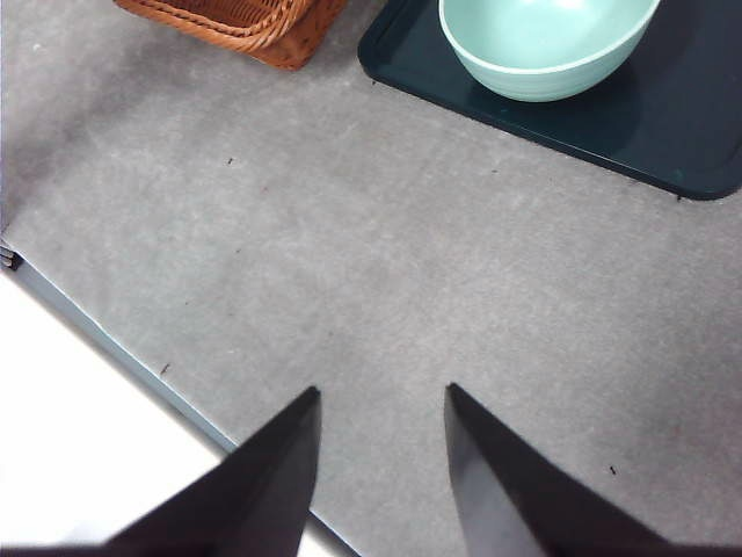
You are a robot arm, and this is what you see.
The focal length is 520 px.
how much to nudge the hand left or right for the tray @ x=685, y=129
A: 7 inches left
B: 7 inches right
B
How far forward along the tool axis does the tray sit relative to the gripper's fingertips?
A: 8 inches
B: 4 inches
A
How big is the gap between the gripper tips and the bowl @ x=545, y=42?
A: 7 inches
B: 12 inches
B
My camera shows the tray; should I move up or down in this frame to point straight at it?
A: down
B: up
B
